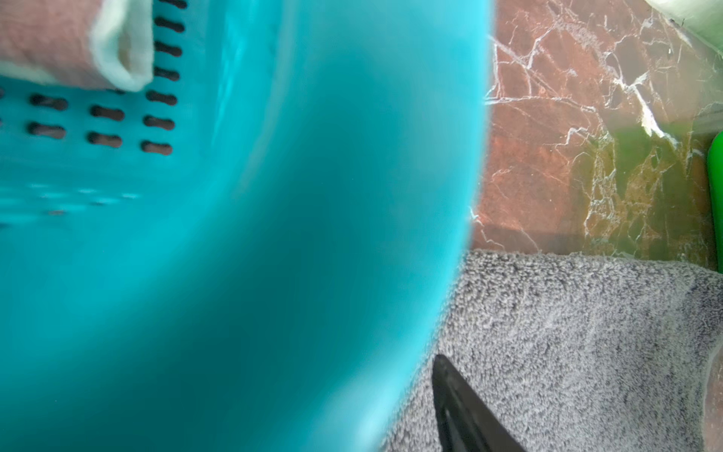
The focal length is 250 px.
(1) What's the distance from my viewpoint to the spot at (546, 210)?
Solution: Somewhere near 17.6 cm.
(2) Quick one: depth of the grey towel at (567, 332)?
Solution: Its depth is about 18.1 cm.
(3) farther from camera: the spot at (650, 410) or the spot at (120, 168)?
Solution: My answer is the spot at (650, 410).
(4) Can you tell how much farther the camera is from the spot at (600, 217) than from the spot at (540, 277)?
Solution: 2.6 cm farther.
